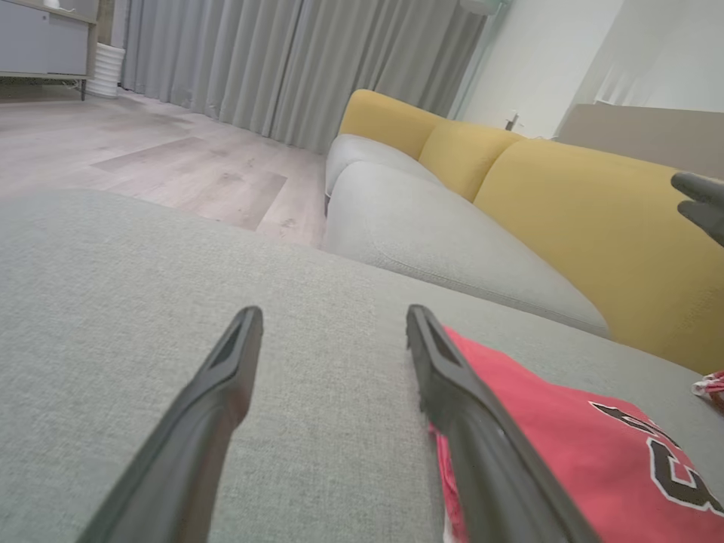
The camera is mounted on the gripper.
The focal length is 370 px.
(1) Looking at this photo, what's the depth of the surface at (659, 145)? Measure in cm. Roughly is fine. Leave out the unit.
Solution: 125
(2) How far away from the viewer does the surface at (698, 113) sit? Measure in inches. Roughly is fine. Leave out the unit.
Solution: 45
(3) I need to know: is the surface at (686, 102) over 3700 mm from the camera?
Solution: No.
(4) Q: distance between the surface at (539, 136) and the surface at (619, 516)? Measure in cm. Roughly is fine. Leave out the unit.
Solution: 210
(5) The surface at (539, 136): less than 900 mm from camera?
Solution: No.
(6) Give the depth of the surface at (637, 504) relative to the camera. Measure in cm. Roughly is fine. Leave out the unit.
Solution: 21
